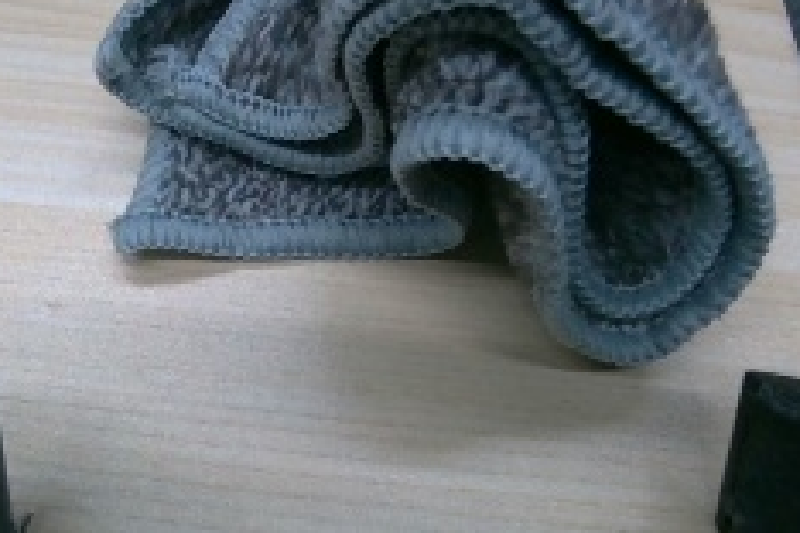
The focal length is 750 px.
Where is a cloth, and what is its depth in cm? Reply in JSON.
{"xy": [463, 90], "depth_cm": 7.9}
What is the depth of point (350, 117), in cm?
10.2
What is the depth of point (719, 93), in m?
0.078
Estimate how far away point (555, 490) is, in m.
0.099
